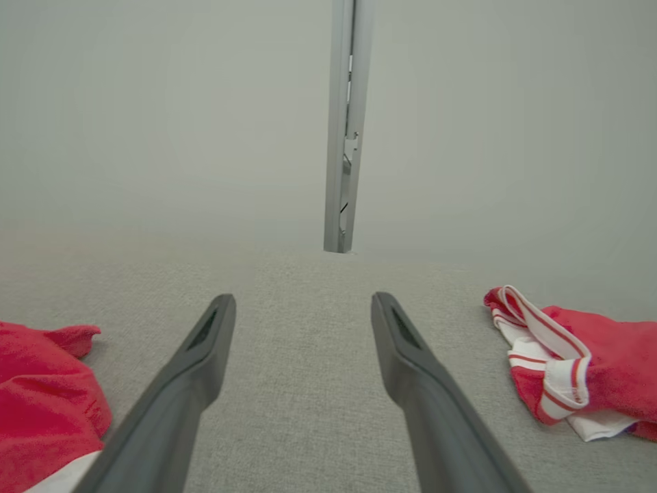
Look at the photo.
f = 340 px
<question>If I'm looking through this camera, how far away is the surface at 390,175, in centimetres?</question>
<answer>about 71.5 cm</answer>
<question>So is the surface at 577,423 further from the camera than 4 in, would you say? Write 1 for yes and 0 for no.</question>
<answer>1</answer>
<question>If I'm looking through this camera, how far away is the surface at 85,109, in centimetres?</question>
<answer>about 69.9 cm</answer>
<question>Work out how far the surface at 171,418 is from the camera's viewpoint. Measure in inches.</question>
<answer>about 2.6 in</answer>
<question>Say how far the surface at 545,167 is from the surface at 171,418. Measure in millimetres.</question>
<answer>about 773 mm</answer>
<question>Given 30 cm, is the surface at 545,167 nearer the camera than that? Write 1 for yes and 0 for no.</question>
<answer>0</answer>
